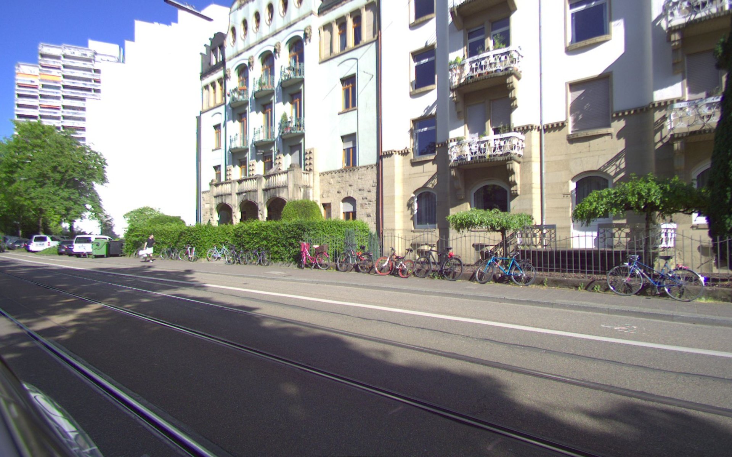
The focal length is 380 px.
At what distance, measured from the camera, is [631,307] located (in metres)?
7.53

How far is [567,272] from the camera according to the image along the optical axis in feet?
38.3

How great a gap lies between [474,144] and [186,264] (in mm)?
16475

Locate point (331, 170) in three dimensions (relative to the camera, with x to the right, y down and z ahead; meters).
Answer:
(-1.78, -3.40, 23.46)

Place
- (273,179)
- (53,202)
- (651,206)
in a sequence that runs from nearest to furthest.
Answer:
(651,206) < (273,179) < (53,202)

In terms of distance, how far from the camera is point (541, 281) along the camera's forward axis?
10094mm

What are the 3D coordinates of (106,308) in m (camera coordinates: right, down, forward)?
(-5.39, 1.68, 8.09)

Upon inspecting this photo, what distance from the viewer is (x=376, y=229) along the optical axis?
2119cm

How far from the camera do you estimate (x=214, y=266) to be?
19565mm

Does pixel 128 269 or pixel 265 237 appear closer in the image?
pixel 265 237

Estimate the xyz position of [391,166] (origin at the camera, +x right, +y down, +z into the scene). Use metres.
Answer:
(1.68, -3.13, 20.36)

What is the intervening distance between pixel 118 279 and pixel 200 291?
5710mm

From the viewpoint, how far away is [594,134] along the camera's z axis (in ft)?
48.0

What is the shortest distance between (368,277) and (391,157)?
9229 millimetres

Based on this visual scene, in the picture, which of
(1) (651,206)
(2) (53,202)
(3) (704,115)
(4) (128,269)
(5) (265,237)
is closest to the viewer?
(1) (651,206)

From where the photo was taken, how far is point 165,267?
65.3ft

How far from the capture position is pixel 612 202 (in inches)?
398

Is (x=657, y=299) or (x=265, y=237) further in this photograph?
(x=265, y=237)

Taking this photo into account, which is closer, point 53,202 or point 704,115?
point 704,115

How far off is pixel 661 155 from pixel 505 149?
17.5ft

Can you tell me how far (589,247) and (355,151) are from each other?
1283 centimetres

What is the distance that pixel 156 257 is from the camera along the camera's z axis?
83.3ft

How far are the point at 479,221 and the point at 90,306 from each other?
11.0 metres
